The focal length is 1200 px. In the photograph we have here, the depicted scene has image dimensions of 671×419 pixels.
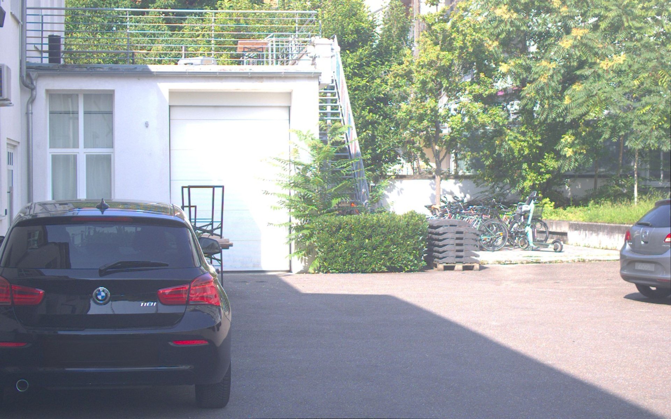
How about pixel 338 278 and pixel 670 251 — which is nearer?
pixel 670 251

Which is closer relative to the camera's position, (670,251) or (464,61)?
(670,251)

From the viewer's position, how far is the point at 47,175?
23134mm

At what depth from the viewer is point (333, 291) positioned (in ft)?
59.0

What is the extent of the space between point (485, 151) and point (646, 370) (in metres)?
22.7

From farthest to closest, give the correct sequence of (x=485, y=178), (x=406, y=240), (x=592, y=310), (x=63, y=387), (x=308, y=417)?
(x=485, y=178) > (x=406, y=240) > (x=592, y=310) > (x=308, y=417) > (x=63, y=387)

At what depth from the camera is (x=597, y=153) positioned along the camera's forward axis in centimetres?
3075

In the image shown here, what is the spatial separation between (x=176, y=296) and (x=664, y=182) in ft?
100

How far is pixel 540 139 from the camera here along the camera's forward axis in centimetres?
3096

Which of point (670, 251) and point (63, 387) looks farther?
point (670, 251)

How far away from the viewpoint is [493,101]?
106 ft

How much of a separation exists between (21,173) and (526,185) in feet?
47.9

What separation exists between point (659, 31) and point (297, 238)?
39.5 ft

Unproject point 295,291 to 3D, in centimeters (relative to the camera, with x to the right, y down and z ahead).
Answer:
(-57, 128, 1798)

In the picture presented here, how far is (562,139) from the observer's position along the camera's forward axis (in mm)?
32311

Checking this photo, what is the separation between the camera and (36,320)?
7.44 metres

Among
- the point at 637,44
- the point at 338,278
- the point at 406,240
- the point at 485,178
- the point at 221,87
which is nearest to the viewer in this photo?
the point at 338,278

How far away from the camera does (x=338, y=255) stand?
2196 centimetres

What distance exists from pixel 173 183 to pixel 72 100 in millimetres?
2644

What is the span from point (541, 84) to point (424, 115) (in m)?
3.15

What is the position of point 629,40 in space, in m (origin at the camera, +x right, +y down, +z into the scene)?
(7.50, -4.15, 30.35)

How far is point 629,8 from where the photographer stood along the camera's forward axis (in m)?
30.6

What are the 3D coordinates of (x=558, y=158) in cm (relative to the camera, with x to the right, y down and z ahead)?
(596, -124, 3174)
